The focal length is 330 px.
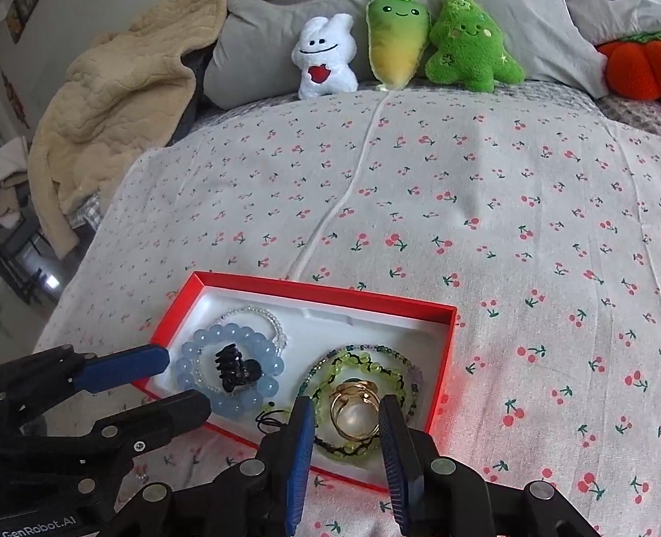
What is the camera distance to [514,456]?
132mm

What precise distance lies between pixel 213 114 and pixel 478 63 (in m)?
0.679

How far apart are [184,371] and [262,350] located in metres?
0.057

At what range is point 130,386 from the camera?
23.1 centimetres

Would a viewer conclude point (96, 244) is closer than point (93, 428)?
No

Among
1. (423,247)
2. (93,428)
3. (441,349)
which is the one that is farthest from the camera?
(423,247)

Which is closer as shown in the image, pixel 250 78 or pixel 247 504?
pixel 247 504

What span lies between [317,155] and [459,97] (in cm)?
19.6

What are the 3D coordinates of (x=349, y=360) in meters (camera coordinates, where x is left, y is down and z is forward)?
(-0.010, 0.047, 0.163)

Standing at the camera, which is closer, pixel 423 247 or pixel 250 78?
pixel 423 247

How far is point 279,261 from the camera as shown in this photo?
279 mm

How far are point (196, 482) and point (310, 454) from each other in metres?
0.136

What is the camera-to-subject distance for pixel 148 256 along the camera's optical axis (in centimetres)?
37.6

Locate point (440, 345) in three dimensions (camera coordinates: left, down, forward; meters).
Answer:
(-0.054, 0.037, 0.153)

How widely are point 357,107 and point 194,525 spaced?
440mm

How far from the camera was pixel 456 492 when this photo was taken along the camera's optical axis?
0.193ft

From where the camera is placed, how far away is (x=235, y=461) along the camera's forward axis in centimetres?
17.0

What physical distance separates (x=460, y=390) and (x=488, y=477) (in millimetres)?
55

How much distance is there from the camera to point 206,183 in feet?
1.446

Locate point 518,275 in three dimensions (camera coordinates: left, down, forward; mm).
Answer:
(-128, 1, 198)

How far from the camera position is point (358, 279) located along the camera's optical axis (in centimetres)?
24.2

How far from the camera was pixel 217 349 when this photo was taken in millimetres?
194

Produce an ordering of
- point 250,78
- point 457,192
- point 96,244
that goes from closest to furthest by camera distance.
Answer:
point 457,192
point 96,244
point 250,78
